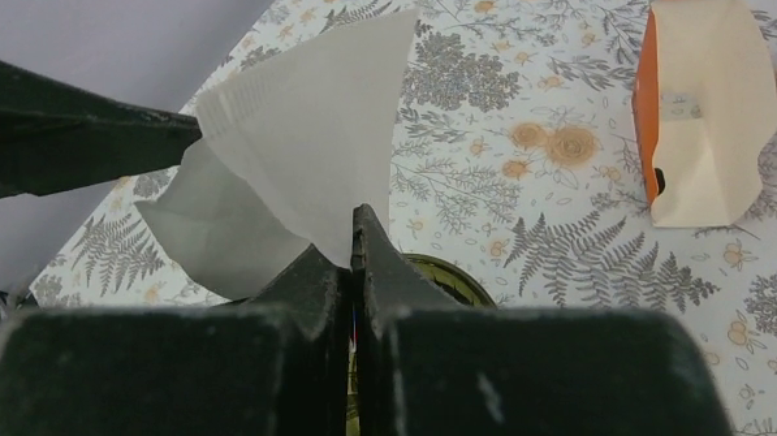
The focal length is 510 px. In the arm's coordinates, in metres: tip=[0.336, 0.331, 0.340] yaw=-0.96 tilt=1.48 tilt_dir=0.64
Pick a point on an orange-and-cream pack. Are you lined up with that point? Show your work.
Orange-and-cream pack: at (706, 93)
Where the gripper would land if it went straight down: (495, 390)
Error right in the image ≈ 0.215 m
Error up in the image ≈ 0.210 m
Image right, in the arm's axes = (cos(yaw), sin(yaw)) = (cos(-0.96), sin(-0.96)) = (0.574, -0.819)
Image up, in the arm's axes = (-sin(yaw), cos(yaw)) = (0.819, 0.574)
Move = error right · image right + error up · image up = 0.215 · (0.574, -0.819) + 0.210 · (0.819, 0.574) = (0.295, -0.056) m
Goal = tip + move = (0.336, 0.331) + (0.295, -0.056) = (0.631, 0.275) m
Length of the move = √(0.295² + (-0.056)²) = 0.300 m
Lined up (within 0.02 m)? 0.300 ≥ 0.02, so no
